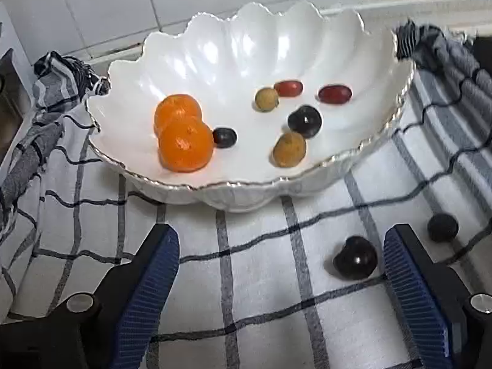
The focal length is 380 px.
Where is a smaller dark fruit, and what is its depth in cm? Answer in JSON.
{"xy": [442, 226], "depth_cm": 23.5}
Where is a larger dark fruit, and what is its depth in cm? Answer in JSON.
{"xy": [354, 258], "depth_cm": 21.7}
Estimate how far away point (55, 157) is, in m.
0.33
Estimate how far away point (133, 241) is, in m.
0.27
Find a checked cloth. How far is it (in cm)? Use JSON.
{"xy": [273, 358], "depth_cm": 19.1}
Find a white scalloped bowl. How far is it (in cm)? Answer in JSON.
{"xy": [224, 197], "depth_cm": 22.2}
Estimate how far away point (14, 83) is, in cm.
38.8
